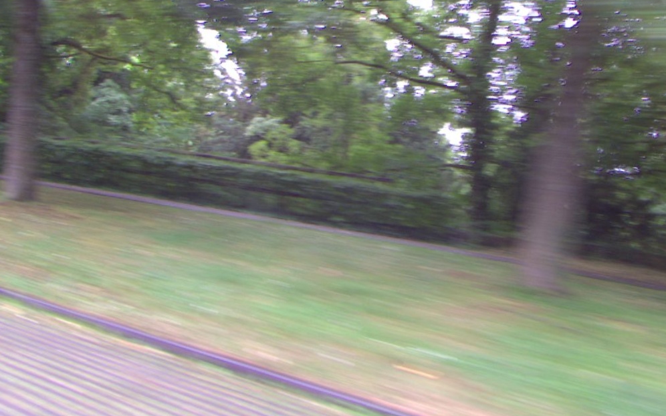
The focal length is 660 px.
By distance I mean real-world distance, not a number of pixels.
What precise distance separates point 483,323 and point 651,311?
9.13 ft

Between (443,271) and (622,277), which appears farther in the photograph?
(622,277)

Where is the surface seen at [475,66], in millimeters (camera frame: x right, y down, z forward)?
(4086, -3934, 19005)

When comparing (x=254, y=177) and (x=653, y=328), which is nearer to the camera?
(x=653, y=328)

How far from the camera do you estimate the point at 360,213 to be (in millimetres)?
15277

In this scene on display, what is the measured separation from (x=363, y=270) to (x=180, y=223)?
3501 mm

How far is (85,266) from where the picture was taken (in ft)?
22.9

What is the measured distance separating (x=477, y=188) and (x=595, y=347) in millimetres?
13512

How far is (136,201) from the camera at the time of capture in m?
12.7

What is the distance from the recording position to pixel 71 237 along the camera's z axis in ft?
27.1

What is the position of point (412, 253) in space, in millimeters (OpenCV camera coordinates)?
(1215, 675, 10194)

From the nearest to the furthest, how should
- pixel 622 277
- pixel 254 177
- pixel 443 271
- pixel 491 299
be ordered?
pixel 491 299 < pixel 443 271 < pixel 622 277 < pixel 254 177

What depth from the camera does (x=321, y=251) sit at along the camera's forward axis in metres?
8.95

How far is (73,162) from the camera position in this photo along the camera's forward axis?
16312mm

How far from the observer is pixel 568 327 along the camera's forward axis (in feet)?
20.6

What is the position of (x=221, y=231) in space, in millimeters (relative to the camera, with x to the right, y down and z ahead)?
(-1656, 328, 9730)

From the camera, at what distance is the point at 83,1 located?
43.3 feet

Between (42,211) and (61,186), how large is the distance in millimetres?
4465

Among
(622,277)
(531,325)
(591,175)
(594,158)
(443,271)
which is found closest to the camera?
(531,325)

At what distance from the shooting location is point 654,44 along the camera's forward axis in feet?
12.1

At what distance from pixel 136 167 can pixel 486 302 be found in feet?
42.2

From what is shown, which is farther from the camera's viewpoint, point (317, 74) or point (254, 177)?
point (317, 74)

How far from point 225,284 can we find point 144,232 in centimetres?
278
